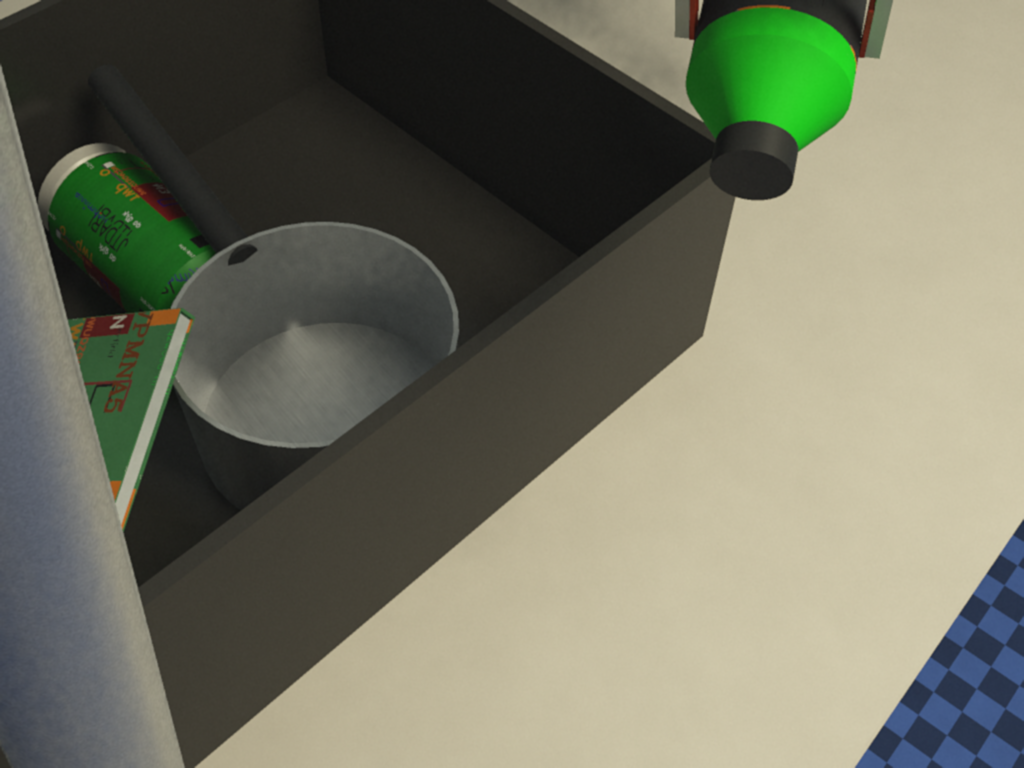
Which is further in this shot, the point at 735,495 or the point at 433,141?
the point at 433,141

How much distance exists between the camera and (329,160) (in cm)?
91.8

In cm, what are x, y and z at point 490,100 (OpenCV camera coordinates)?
(-1.5, -19.8, 83.1)

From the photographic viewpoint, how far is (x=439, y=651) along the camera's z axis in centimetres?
67.9

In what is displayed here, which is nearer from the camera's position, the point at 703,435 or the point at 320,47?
the point at 703,435

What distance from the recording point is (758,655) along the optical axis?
2.236 feet

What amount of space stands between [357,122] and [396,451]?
0.433 meters

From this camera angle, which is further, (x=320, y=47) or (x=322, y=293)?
(x=320, y=47)

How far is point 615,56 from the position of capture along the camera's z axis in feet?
3.306

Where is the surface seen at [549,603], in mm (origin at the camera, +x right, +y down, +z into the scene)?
(22, 129, 698)

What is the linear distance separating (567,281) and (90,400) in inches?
10.51

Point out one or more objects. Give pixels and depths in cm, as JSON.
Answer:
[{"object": "bottle", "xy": [771, 84], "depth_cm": 42.0}]

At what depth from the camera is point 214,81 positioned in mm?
893

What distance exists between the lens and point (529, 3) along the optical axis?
1.050 m

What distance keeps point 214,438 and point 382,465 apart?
0.125 metres

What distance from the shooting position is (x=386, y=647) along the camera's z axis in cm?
68.0

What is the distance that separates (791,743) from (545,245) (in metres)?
0.390

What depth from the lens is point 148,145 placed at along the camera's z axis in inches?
29.88
